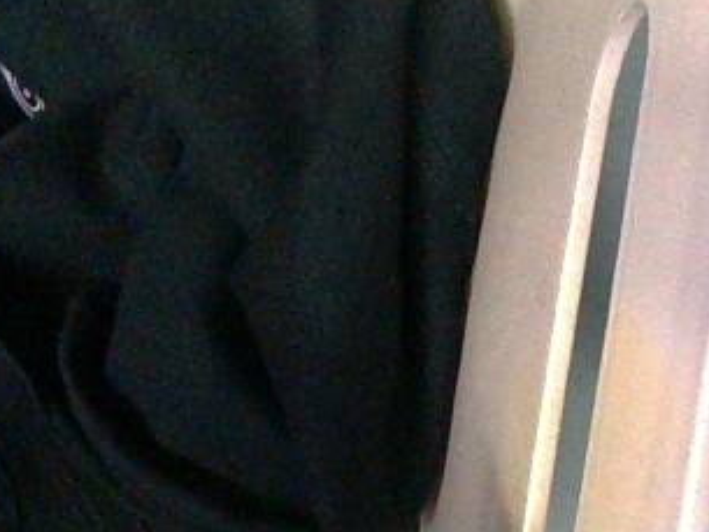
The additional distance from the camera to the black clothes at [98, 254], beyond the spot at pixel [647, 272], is 0.16 m.
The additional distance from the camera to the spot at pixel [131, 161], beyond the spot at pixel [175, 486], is 0.04 m.
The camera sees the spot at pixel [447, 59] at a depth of 0.21 m.
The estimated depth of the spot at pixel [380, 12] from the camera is 0.21 m.
